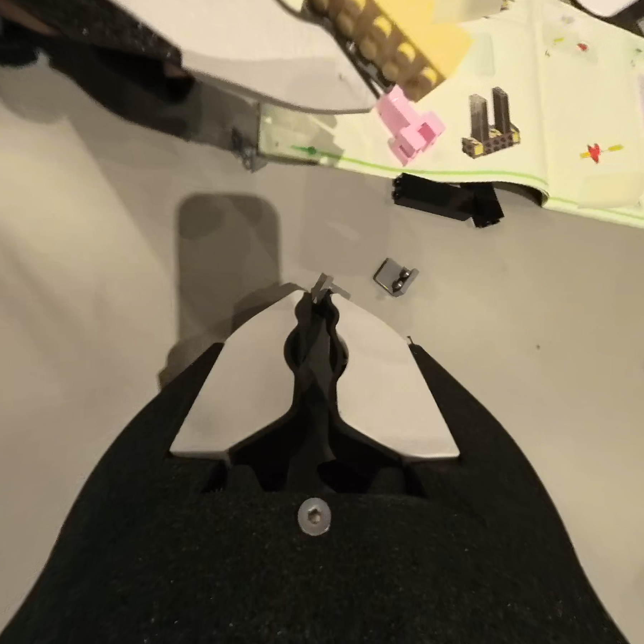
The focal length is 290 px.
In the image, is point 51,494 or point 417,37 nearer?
point 417,37

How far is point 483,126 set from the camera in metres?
0.177

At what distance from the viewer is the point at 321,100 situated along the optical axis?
0.085 m

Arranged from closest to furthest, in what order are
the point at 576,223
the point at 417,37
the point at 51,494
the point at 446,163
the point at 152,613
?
the point at 152,613 → the point at 417,37 → the point at 51,494 → the point at 446,163 → the point at 576,223

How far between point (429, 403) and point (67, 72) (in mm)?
210

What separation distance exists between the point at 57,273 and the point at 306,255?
0.111m

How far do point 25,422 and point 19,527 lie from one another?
3.9 centimetres

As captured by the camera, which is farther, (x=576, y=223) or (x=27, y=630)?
(x=576, y=223)

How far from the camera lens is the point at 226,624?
3.9 centimetres

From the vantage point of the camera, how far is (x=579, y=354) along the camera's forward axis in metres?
0.193

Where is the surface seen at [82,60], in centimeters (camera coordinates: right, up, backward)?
(-11.5, 12.5, -13.4)

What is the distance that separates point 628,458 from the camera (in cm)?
19.3

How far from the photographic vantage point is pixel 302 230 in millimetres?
153

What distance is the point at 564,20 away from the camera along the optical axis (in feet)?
0.738

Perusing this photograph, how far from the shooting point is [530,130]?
0.182 metres

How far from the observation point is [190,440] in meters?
0.066

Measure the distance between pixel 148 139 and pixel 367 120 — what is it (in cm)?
12.1

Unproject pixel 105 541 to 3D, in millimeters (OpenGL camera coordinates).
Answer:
(-37, -38, -50)

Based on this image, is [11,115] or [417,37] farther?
[11,115]

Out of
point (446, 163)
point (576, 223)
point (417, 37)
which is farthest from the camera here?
point (576, 223)

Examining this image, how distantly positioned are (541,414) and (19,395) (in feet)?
0.867

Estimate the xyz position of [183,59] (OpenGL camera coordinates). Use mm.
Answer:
(-37, 70, -75)

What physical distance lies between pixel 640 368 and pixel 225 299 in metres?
0.281
